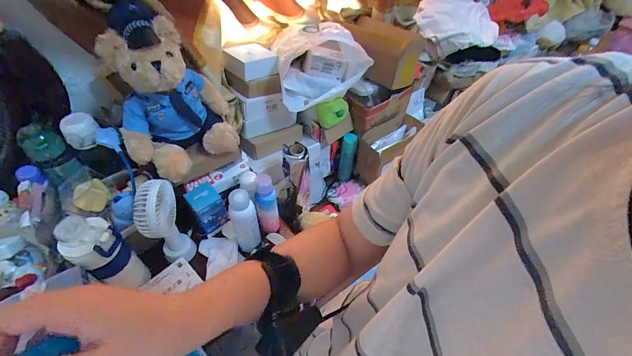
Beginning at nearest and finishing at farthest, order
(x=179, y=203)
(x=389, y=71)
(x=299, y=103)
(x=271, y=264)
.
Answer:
(x=271, y=264) → (x=179, y=203) → (x=299, y=103) → (x=389, y=71)

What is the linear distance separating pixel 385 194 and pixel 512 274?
142 mm

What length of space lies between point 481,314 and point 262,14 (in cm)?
81.4

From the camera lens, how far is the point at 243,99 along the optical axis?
0.739 m

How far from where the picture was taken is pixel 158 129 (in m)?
0.559

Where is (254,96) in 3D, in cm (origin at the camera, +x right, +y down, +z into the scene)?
(-15.1, -19.8, 74.0)

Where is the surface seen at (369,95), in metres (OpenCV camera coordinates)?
(0.158, -0.243, 0.894)

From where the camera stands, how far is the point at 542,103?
183 millimetres

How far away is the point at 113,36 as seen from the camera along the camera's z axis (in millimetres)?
454

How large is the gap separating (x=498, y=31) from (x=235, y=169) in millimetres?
1047

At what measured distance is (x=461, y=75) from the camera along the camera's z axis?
1083 mm

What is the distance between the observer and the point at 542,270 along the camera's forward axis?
15.1cm

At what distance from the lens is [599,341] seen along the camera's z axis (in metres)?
0.126

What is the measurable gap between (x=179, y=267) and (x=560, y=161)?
1.990 feet

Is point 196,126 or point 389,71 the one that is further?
point 389,71

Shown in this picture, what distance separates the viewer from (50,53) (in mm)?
554

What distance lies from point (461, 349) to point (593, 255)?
0.086 metres

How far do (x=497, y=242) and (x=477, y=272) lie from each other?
0.021 m

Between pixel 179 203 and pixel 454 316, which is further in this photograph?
pixel 179 203

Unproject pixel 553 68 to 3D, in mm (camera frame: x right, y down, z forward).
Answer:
(147, -67, 188)

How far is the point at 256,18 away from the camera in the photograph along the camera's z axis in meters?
0.745

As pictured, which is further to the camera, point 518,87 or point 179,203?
point 179,203

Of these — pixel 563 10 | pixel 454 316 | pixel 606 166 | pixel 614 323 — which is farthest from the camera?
pixel 563 10
